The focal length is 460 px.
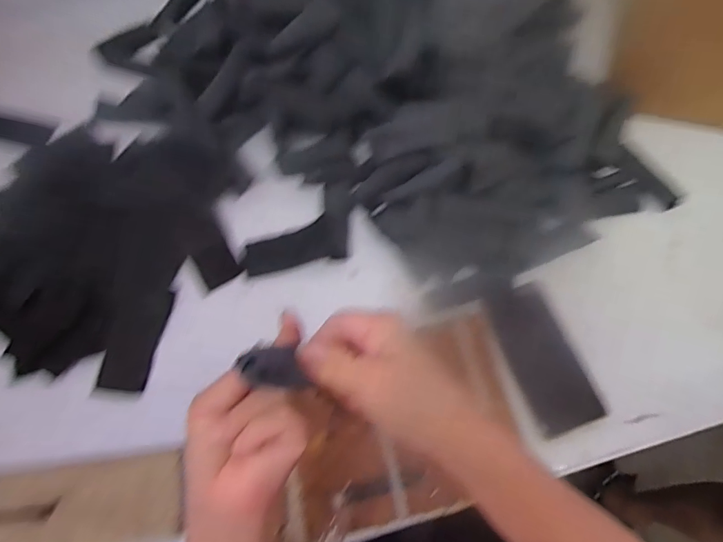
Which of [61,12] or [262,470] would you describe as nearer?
[262,470]

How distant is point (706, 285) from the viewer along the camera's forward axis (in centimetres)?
50.5

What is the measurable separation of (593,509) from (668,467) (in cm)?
108.3

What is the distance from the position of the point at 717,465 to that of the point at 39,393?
1.401 metres

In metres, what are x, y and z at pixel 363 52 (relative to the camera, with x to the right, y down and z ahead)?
(0.004, -0.283, 0.593)

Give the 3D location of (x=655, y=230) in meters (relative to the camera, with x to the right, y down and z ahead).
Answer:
(0.366, -0.050, 0.542)

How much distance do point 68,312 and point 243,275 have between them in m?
0.205

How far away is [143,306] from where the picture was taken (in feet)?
1.830

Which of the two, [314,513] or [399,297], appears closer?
[314,513]

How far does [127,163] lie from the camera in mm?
654

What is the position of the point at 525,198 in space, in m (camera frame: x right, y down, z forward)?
(0.191, -0.085, 0.517)

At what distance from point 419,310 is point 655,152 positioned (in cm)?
36.5

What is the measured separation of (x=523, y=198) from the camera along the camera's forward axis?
20.37 inches

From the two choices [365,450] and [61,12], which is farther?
[61,12]

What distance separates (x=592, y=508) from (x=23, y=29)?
1382mm

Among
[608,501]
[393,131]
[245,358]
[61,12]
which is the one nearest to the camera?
[245,358]

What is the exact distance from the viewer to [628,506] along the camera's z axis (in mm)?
1048

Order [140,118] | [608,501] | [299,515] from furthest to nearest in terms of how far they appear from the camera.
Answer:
[608,501] → [140,118] → [299,515]

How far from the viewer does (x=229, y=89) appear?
0.636 metres

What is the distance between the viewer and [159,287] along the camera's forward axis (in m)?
0.567

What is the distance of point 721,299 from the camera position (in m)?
0.494

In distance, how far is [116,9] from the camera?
1.279 meters

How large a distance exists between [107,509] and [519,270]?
1.629ft
